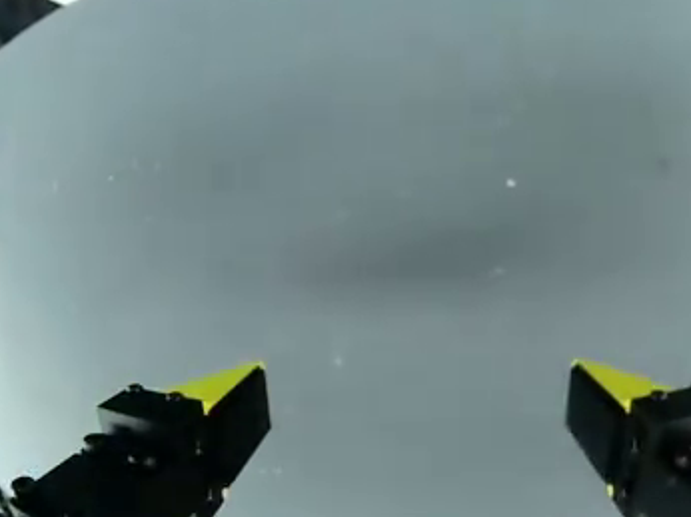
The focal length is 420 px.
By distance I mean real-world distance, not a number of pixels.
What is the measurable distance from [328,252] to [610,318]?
169 millimetres

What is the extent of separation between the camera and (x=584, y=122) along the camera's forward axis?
0.650 feet

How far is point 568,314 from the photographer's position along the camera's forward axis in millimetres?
211

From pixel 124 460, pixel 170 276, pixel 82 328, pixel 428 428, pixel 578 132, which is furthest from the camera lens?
pixel 82 328

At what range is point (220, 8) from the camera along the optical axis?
264mm

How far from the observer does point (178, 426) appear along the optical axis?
0.078 metres

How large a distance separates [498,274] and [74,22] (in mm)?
458

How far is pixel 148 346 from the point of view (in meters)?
0.306

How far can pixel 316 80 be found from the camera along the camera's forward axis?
9.63 inches

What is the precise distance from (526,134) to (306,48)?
146 millimetres

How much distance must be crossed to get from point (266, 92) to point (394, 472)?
25.9 cm

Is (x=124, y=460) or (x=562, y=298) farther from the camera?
(x=562, y=298)

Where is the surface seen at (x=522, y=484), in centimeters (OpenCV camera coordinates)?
(10.5, 14.9, 22.7)

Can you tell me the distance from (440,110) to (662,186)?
0.137m

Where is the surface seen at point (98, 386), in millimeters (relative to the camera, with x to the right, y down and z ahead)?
(-234, 123, 336)

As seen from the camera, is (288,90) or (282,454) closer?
(288,90)

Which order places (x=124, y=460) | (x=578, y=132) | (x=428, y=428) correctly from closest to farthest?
(x=124, y=460)
(x=578, y=132)
(x=428, y=428)

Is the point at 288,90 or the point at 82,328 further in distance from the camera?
the point at 82,328

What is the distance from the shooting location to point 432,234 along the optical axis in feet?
0.758

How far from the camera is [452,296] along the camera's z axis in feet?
0.757

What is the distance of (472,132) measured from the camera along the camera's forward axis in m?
0.219

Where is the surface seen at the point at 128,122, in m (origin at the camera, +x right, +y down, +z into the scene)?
(-0.179, -0.101, 0.297)

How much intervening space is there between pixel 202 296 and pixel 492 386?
19.6 cm
